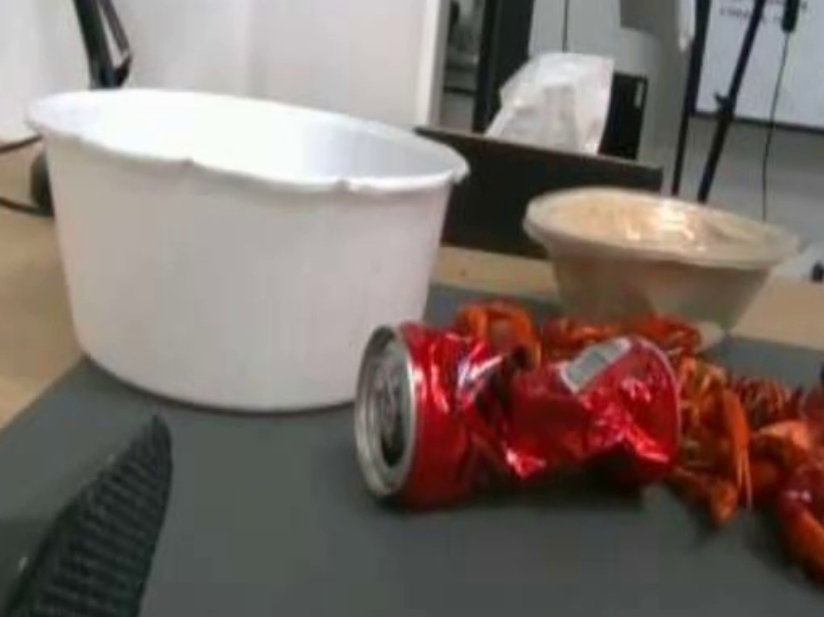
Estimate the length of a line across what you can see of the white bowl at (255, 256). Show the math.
Physical size ~ 17.6 cm
Edges: (56, 223), (427, 285)
Size in pixels = sqrt((427 - 56)**2 + (285 - 223)**2) = 376 px
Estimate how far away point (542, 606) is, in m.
0.268
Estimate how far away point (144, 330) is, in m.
0.348
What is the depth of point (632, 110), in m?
2.632
